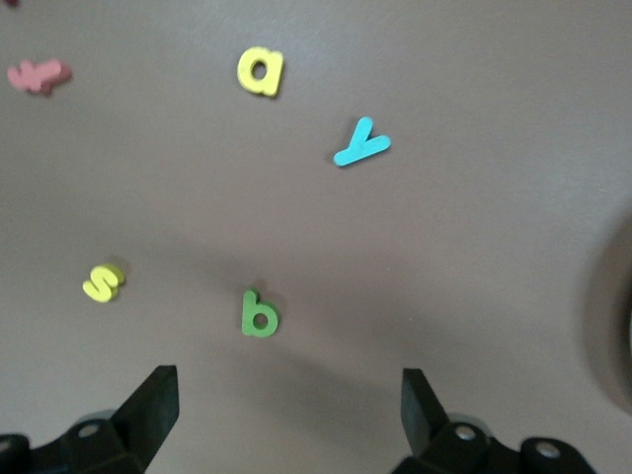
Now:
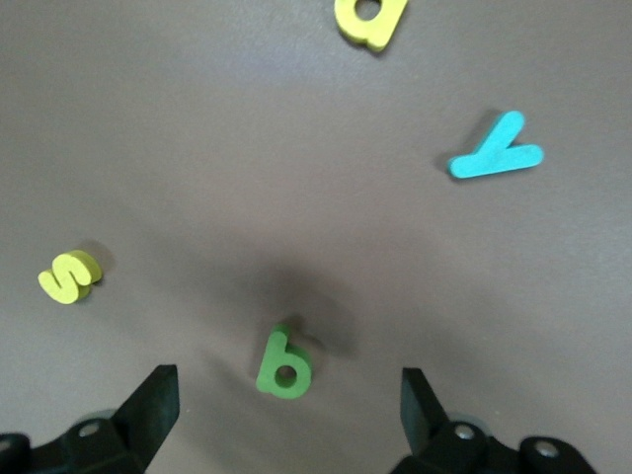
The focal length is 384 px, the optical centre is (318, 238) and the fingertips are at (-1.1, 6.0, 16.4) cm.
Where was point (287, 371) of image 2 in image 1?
[260, 317]
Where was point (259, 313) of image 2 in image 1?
[235, 282]
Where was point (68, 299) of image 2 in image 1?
[105, 298]
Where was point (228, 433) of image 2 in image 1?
[230, 371]
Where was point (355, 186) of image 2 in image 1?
[278, 184]
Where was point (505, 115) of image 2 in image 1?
[359, 120]
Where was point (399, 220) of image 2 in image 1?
[312, 201]
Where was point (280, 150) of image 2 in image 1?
[225, 171]
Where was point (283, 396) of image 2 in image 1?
[262, 335]
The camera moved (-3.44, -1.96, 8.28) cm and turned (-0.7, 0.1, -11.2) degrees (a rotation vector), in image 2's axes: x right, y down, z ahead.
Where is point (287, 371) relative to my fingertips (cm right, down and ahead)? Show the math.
Same point in image 1: (260, 317)
Lens distortion: small
Corrected for the turn = (260, 317) rotated by (0.7, -0.1, 11.2) degrees = (246, 299)
Shift in y = 299 - 371 = -72 px
Pixels from centre = 299 - 238 = 61 px
Depth = (focal length * move down - pixels from centre * move ahead) / shift = (384 * (-1.96) - 61 * 8.28) / (-72) = (-752.64 - 505.08) / (-72) = -1257.72 / (-72) = 17.5 cm
Right of the camera = (x - centre x) * depth / focal length = (287 - 318) * 17.5 / 384 = -1.4 cm
Down from the camera = (y - centre y) * depth / focal length = (371 - 238) * 17.5 / 384 = 6.1 cm
From the fingertips = (right, down, depth) - fingertips = (-1.4, 6.1, 17.5) - (-1.1, 6.0, 16.4) = (-0.3, 0.1, 1.1) cm
Between the fingers? maybe
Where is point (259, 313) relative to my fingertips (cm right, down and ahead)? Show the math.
Same point in image 1: (235, 282)
Lens distortion: small
Corrected for the turn = (235, 282) rotated by (0.7, -0.1, 11.2) degrees = (228, 260)
Shift in y = 260 - 313 = -53 px
Pixels from centre = 260 - 238 = 22 px
Depth = (focal length * move down - pixels from centre * move ahead) / shift = (384 * (-1.96) - 22 * 8.28) / (-53) = (-752.64 - 182.16) / (-53) = -934.8 / (-53) = 17.6 cm
Right of the camera = (x - centre x) * depth / focal length = (259 - 318) * 17.6 / 384 = -2.7 cm
Down from the camera = (y - centre y) * depth / focal length = (313 - 238) * 17.6 / 384 = 3.4 cm
From the fingertips = (right, down, depth) - fingertips = (-2.7, 3.4, 17.6) - (-1.1, 6.0, 16.4) = (-1.6, -2.6, 1.2) cm
Between the fingers? no
